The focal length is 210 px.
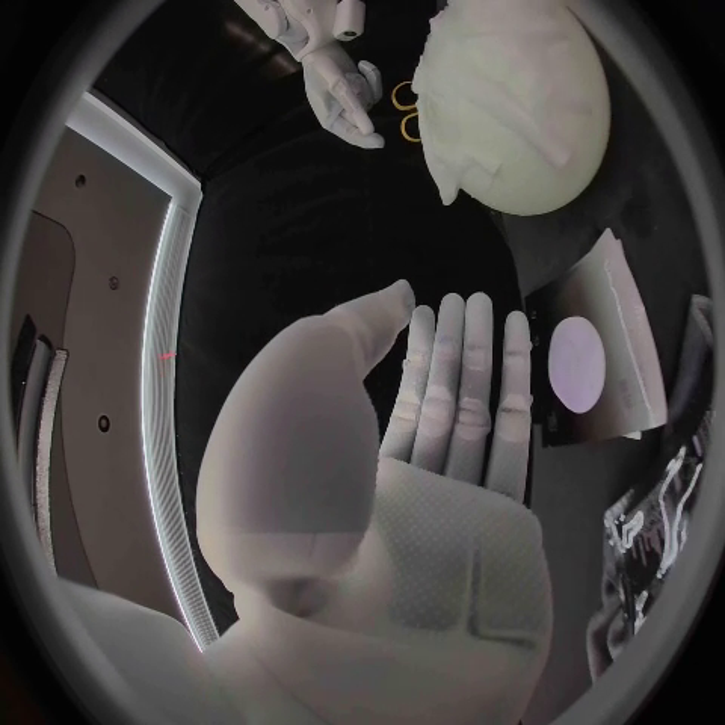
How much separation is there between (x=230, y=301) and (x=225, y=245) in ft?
0.946

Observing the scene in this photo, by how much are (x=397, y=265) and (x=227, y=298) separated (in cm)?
78.8

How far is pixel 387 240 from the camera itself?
25.41 inches

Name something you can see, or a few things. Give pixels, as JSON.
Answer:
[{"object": "balloon", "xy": [567, 151]}]

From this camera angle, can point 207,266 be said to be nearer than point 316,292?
No

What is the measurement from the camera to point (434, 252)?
606mm

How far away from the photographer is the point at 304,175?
75.5 cm

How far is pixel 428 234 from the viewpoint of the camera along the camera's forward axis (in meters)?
0.608

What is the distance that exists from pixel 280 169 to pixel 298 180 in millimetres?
163

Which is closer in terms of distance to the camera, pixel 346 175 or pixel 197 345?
pixel 346 175

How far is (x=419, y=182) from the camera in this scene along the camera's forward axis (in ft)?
2.038

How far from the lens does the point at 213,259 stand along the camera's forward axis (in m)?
0.898

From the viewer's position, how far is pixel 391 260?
0.639m

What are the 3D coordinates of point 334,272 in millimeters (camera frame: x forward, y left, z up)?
(692, 105, 259)

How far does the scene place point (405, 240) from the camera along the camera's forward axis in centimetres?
62.9

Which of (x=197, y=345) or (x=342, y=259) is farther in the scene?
(x=197, y=345)

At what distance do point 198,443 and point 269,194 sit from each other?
1083 millimetres

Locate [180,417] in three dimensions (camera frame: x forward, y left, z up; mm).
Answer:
(916, 1084, -249)
